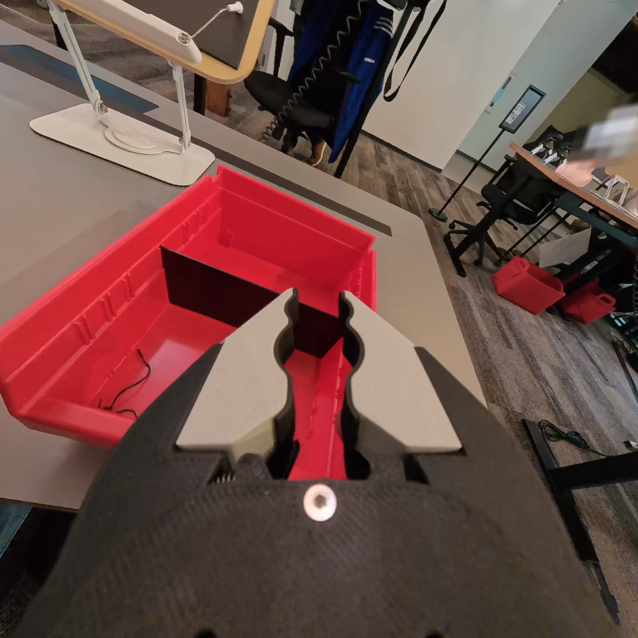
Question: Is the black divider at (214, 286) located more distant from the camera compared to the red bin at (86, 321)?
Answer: Yes

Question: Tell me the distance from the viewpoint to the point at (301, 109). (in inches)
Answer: 59.4 in

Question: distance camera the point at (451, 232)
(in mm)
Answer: 2634 mm

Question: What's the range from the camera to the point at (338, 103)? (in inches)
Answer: 64.7 in

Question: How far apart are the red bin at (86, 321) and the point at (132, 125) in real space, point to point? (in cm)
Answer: 50.1 cm

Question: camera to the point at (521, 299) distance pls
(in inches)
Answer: 90.2 in

